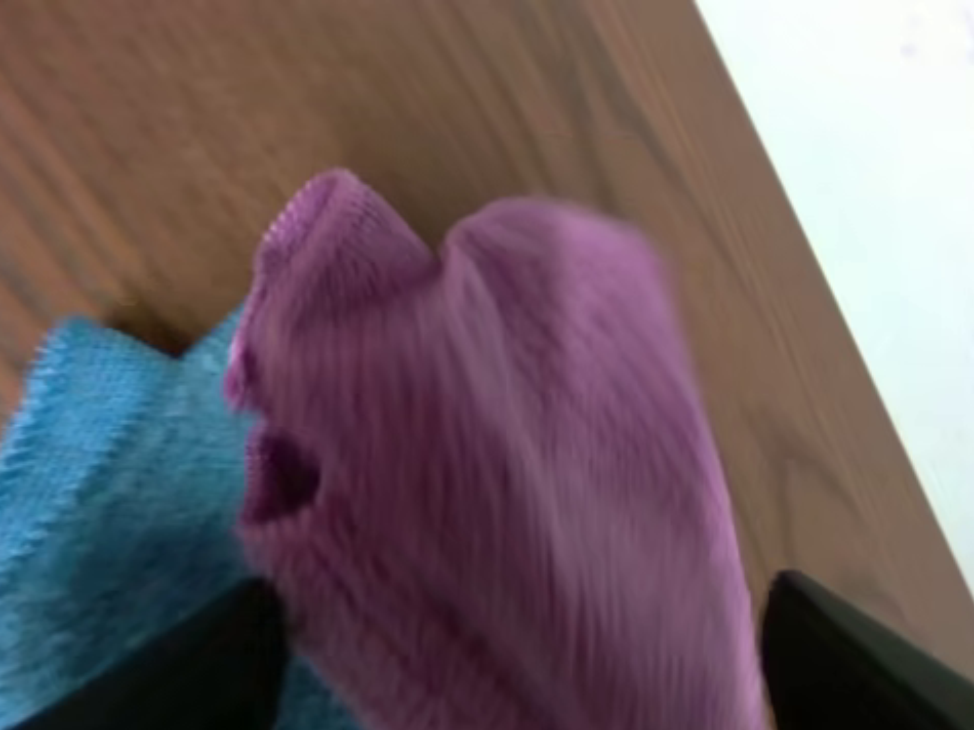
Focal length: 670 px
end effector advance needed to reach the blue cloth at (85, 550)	25 millimeters.
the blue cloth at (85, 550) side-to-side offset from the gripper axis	79 millimeters left.
